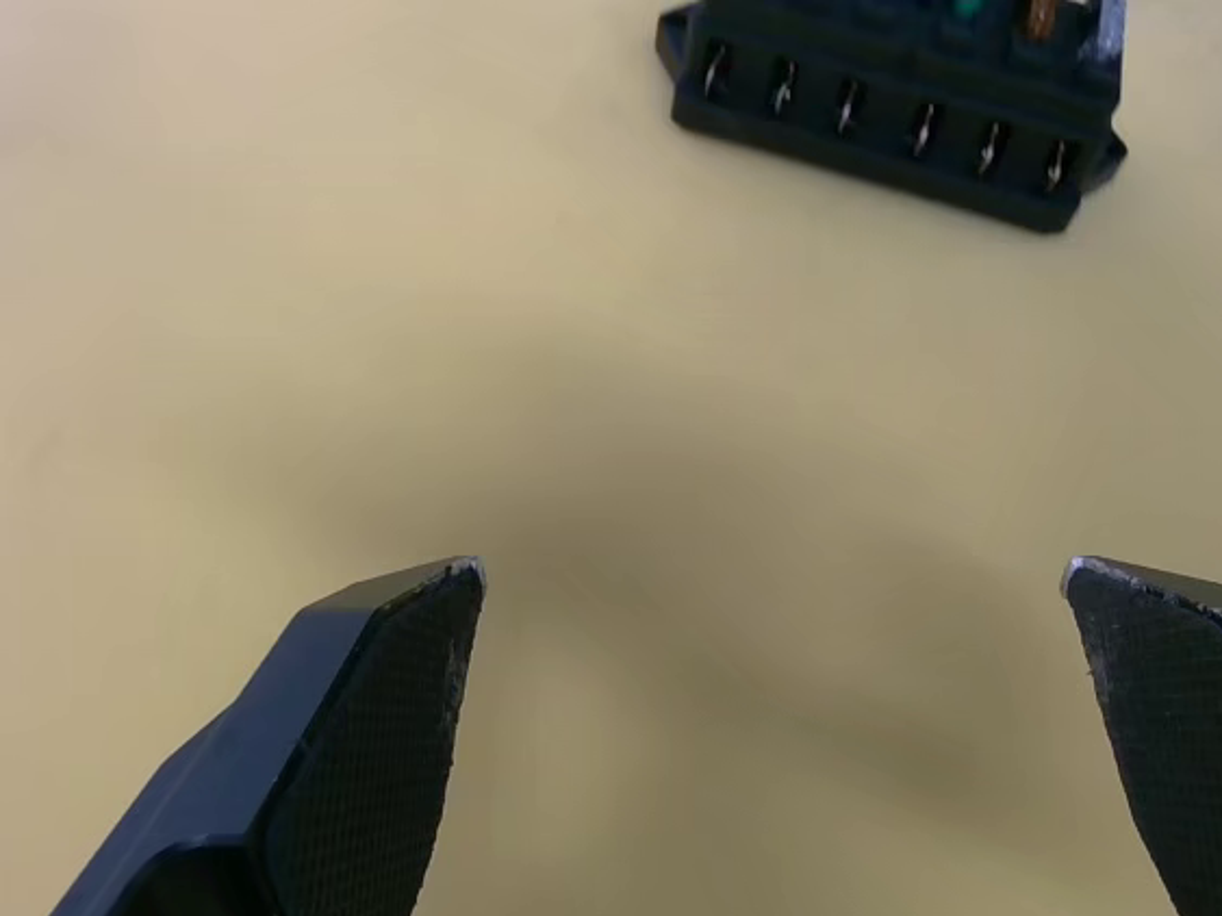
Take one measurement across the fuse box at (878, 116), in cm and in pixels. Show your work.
Actual span ≈ 9.8 cm
Edge pixels: (671, 116), (1112, 116)
Span in the image = 1112 - 671 = 441 px
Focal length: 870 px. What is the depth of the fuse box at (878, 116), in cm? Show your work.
Distance from the camera = focal length * actual span / span in the image = 870 * 9.8 / 441 = 19.3 cm
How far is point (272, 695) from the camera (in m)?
0.065
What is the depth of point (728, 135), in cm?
20.4
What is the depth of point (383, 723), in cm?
7.3
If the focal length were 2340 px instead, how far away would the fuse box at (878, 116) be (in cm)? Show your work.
Distance from the camera = focal length * actual span / span in the image = 2340 * 9.8 / 441 = 52.0 cm
